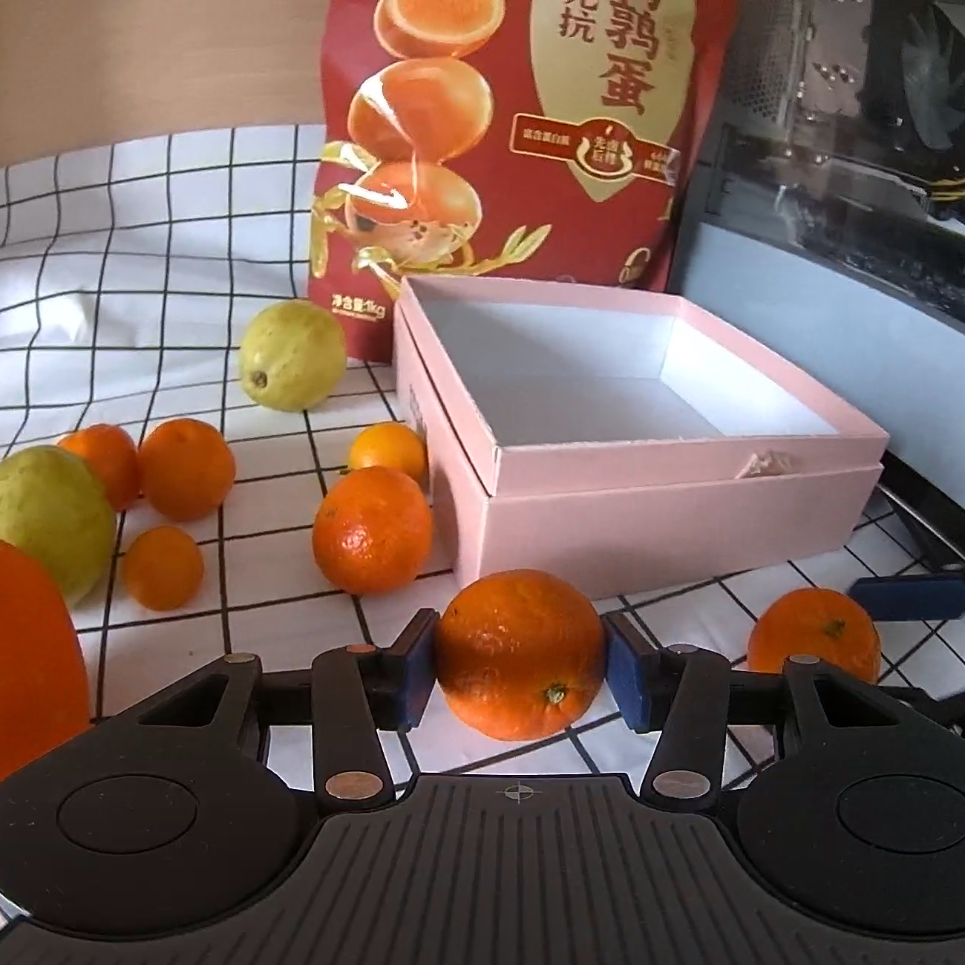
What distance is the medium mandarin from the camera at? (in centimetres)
17.4cm

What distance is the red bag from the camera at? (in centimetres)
28.7cm

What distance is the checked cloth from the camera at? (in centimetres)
30.2cm

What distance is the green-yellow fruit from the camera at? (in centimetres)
12.7cm

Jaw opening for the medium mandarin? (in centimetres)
4.1cm

